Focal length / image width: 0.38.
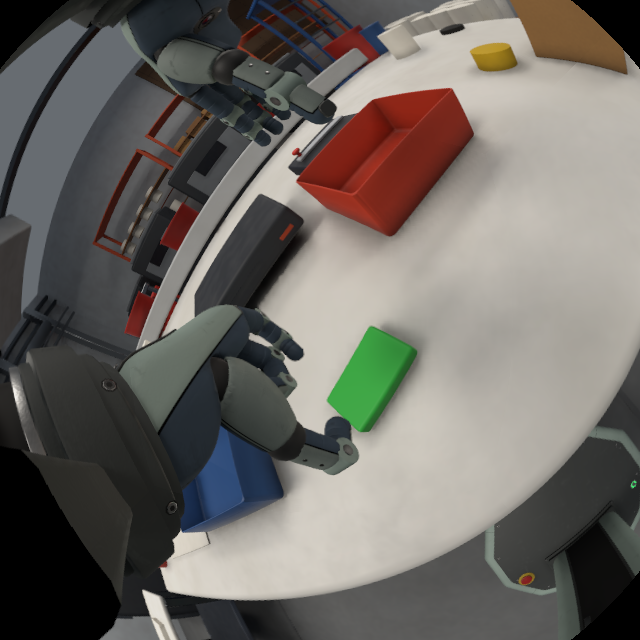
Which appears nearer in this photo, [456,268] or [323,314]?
[456,268]

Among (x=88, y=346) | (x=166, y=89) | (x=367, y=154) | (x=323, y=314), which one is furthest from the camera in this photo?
(x=88, y=346)

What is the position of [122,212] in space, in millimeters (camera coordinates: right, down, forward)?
(-5346, -2910, 4662)

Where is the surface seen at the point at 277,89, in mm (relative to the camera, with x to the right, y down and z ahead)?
(-17, -93, 67)

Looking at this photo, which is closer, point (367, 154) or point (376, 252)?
point (376, 252)

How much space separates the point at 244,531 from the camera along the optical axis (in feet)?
0.866

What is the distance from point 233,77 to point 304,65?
539.9 cm

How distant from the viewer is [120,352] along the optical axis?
548.1 centimetres

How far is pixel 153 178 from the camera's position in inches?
182.01

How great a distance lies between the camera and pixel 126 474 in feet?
0.090

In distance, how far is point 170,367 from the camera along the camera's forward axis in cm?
5.9

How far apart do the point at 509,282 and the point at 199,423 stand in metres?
0.231

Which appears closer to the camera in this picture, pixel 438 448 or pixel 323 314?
pixel 438 448

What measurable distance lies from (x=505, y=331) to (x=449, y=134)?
0.814 ft

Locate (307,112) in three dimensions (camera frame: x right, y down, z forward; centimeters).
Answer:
(-0.5, -8.7, 7.6)

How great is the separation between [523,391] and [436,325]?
0.321 ft

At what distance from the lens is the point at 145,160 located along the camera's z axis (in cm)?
422.9

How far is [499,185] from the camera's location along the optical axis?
19.0cm

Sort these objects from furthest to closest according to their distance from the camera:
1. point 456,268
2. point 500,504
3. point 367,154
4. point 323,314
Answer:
1. point 367,154
2. point 323,314
3. point 456,268
4. point 500,504

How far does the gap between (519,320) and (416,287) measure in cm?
10.8

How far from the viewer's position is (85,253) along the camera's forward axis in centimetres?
458.5

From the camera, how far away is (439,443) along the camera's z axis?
0.164m

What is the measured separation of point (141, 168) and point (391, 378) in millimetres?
7389
